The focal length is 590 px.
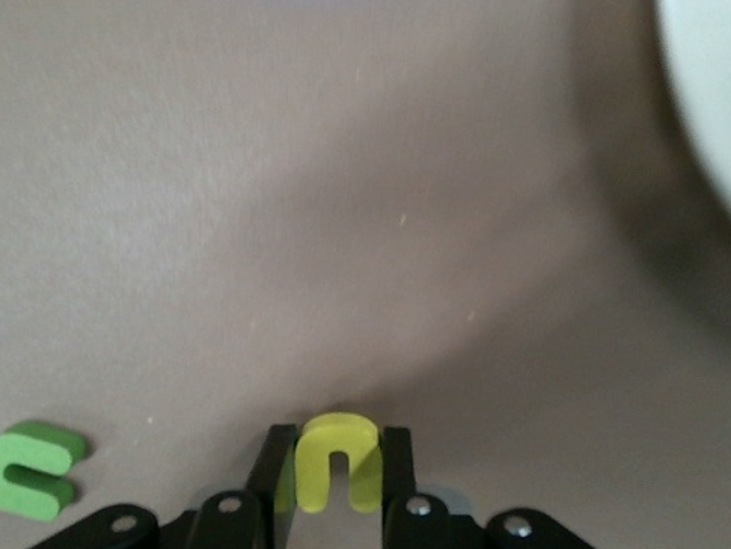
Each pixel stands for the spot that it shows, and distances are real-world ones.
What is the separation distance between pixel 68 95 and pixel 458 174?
0.107 meters

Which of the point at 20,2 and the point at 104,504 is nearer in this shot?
the point at 20,2

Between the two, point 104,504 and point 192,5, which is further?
point 104,504

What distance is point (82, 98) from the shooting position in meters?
0.156

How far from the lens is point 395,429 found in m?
0.157

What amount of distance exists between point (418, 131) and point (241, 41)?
0.053 m

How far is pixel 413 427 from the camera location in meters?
0.169

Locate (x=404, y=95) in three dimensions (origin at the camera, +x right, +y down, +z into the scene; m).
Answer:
(0.011, -0.048, 0.154)

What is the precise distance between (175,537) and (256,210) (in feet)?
0.268

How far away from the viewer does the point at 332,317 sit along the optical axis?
0.164m

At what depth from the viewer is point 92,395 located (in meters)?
0.169

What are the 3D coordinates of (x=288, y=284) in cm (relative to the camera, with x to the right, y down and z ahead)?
(-2.1, 0.3, 16.3)

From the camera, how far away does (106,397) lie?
0.554 feet

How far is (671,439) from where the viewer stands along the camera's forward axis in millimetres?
168

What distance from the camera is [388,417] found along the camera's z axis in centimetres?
16.8

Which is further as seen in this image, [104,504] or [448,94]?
[104,504]

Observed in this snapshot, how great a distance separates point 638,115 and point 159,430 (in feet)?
0.524

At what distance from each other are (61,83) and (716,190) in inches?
7.08

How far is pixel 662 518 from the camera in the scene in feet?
0.563

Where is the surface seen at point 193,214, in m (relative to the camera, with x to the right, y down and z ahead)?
(-0.047, -0.016, 0.160)

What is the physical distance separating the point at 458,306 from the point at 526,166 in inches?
1.68
